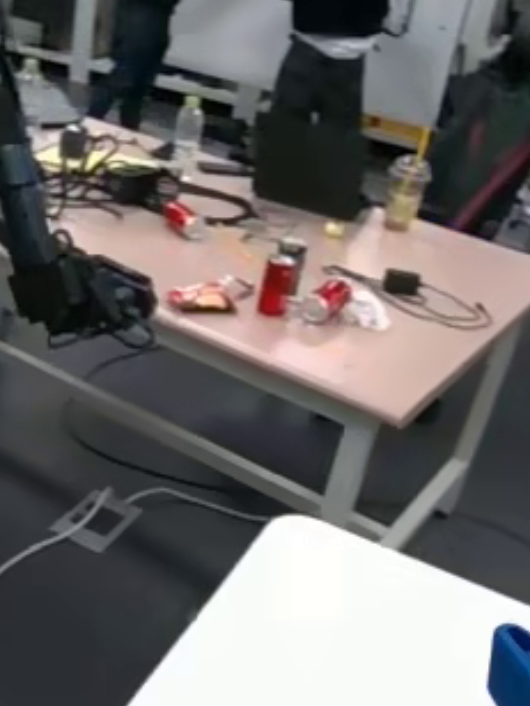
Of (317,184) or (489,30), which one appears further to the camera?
(489,30)

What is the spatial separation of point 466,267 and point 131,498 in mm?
991

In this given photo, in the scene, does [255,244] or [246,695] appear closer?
[246,695]

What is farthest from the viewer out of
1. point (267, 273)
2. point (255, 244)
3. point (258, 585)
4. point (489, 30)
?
point (489, 30)

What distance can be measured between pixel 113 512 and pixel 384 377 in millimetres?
1000

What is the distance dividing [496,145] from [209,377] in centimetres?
113.7

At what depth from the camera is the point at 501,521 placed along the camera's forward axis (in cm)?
261.7

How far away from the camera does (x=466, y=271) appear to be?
208.6 centimetres

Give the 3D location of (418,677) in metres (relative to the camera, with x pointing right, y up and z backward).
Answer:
(0.123, -0.263, -0.730)

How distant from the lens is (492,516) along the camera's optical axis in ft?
8.606

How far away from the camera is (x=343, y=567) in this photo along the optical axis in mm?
837

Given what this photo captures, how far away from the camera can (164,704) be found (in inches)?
25.34

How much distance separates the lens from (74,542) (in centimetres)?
209.0

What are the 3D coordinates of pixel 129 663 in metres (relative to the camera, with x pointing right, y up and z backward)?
(-0.275, -0.634, -1.780)

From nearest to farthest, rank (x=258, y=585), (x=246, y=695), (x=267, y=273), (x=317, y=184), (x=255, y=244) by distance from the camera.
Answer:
(x=246, y=695)
(x=258, y=585)
(x=267, y=273)
(x=255, y=244)
(x=317, y=184)

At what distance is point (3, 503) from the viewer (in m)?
2.173

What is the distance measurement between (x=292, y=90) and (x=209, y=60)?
2085 millimetres

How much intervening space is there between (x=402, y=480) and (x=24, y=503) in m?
1.114

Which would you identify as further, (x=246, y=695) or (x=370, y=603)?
(x=370, y=603)

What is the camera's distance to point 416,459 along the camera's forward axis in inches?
110.68

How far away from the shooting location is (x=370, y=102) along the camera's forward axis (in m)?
6.293

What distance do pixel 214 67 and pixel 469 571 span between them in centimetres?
478.0

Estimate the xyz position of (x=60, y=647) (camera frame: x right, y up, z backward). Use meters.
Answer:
(-0.417, -0.605, -1.777)
